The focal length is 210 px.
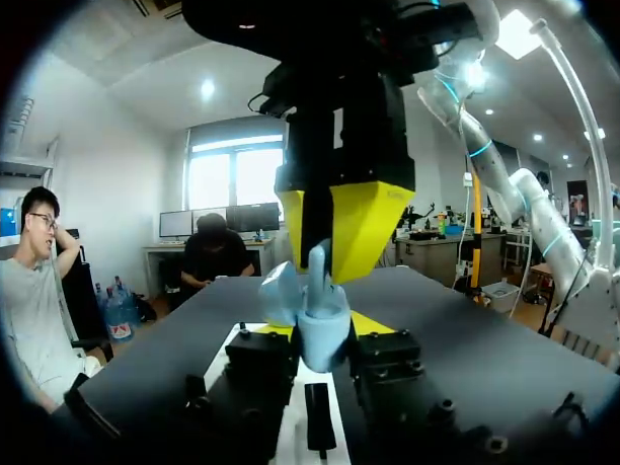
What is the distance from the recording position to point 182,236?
7.796 feet

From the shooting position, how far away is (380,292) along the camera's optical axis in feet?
1.625

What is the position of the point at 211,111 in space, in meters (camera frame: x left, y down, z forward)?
(1.382, -1.645, 2.364)

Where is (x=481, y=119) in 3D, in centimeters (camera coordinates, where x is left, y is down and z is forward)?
(-270.8, -183.7, 220.3)

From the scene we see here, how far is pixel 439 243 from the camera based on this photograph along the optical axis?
1.426 meters

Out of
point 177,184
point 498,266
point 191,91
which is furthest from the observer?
point 177,184

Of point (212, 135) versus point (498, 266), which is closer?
point (498, 266)

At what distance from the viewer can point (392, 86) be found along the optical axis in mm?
65

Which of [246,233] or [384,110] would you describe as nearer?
[384,110]

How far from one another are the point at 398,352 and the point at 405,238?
1783 millimetres

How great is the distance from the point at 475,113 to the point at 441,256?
261.1 cm

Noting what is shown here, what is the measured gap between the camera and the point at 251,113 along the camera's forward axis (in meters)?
2.625

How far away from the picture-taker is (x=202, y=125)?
2.720 meters

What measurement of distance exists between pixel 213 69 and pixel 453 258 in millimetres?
2938

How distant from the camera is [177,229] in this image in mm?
2353

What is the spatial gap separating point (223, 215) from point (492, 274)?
3.033m

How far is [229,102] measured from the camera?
7.411ft
